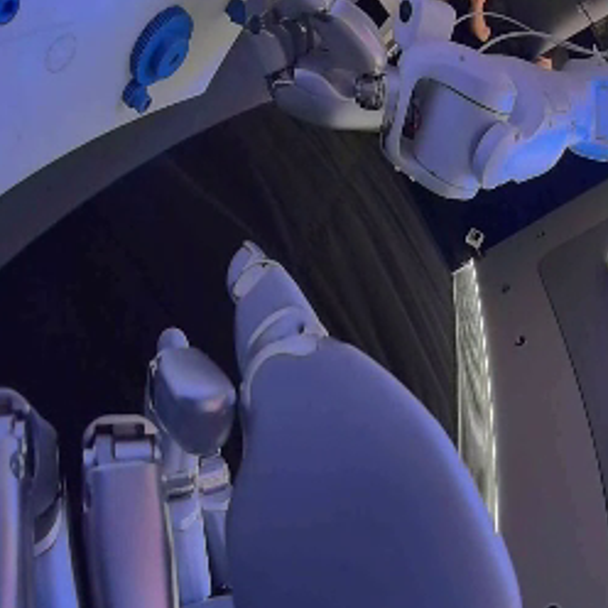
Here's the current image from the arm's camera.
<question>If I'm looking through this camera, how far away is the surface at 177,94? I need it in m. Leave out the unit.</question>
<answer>0.34</answer>
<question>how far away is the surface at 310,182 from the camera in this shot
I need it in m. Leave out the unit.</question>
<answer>1.35</answer>
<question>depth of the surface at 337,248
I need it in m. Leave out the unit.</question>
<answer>1.32</answer>
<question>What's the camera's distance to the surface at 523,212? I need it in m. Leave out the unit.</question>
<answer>2.58</answer>
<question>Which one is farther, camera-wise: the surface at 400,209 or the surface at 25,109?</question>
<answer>surface at 400,209</answer>
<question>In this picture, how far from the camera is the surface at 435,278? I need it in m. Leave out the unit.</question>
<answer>2.37</answer>
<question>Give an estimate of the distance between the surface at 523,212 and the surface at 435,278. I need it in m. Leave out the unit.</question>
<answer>1.11</answer>
